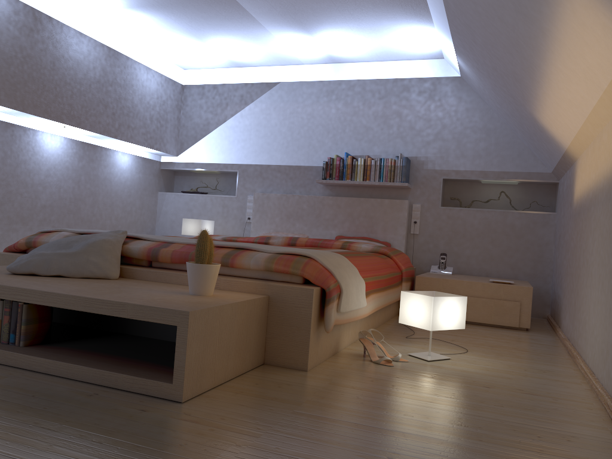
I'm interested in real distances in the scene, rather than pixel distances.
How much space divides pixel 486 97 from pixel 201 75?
3.14 m

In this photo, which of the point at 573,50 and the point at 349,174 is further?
the point at 349,174

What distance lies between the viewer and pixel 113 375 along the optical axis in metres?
1.86

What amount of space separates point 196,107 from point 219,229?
143 cm

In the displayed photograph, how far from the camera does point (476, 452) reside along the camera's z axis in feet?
5.01

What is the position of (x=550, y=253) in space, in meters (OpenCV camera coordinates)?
(2.18, 0.21, 4.73)

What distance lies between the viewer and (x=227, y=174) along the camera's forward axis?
6.23 metres

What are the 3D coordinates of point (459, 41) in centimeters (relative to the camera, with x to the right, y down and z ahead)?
(116, -141, 399)

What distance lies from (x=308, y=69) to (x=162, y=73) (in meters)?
1.60

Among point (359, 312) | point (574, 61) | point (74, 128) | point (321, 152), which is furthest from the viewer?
point (321, 152)

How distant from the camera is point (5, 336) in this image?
213cm

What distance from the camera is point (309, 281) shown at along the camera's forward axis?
255 cm

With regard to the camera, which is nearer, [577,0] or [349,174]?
[577,0]

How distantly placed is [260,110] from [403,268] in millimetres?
2638

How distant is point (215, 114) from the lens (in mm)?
5971

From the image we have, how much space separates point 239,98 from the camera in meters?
5.87

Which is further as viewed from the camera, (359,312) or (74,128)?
(74,128)

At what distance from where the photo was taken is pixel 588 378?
2446 mm

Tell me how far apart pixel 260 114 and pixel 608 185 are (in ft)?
13.1

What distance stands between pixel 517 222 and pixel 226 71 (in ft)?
11.4

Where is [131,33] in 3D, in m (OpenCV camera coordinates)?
(-1.67, -1.88, 5.07)

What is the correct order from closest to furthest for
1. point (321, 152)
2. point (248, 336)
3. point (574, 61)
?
point (248, 336) → point (574, 61) → point (321, 152)

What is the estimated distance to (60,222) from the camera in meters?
4.85
